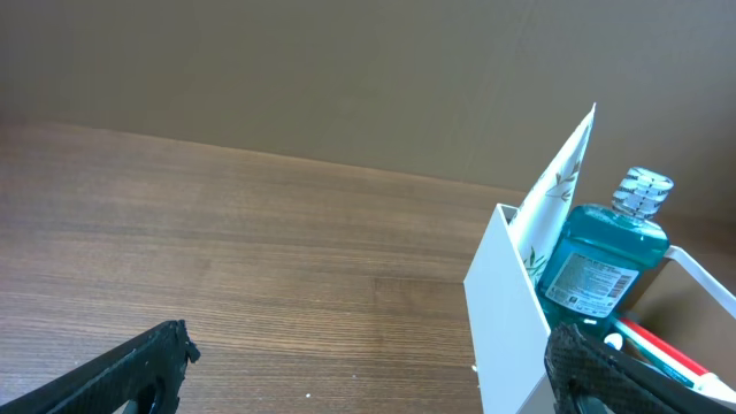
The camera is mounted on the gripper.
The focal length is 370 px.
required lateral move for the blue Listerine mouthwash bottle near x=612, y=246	right
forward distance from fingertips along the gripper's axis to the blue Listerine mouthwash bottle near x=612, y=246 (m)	0.192
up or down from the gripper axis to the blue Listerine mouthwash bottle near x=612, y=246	down
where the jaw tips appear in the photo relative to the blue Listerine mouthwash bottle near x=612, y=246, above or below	below
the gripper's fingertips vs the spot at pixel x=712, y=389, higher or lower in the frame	higher
